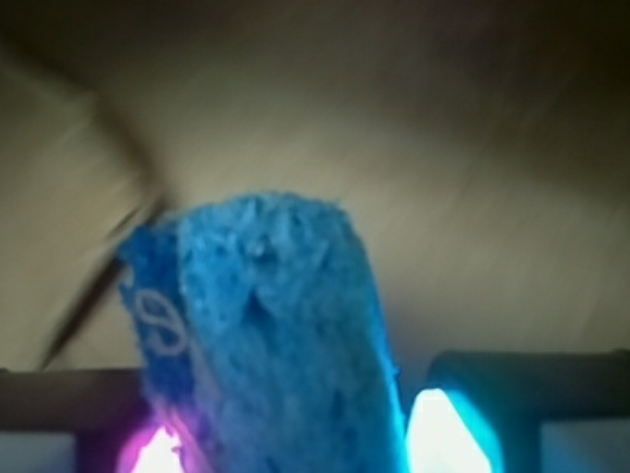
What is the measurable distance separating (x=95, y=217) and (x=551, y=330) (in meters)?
0.09

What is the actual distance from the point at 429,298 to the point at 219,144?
0.163 feet

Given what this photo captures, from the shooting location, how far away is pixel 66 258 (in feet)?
0.33

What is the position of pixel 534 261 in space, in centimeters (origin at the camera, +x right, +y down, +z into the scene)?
(3.9, 0.4, 9.3)

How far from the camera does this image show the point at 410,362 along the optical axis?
0.10 meters

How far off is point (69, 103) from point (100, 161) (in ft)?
0.05

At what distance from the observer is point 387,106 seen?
0.314ft

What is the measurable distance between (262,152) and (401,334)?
0.141 feet

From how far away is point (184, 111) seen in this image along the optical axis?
101mm

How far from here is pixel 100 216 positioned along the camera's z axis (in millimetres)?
99

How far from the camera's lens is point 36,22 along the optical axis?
0.10 metres

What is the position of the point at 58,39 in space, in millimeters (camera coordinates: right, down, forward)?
(-55, -42, 104)

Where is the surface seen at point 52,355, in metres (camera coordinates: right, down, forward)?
(-0.054, 0.025, 0.102)

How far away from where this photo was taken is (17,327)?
103 millimetres

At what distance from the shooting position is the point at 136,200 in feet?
0.32

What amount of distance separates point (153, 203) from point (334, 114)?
0.128 feet

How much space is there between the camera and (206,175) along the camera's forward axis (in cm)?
10.0

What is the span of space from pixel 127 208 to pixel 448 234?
61mm
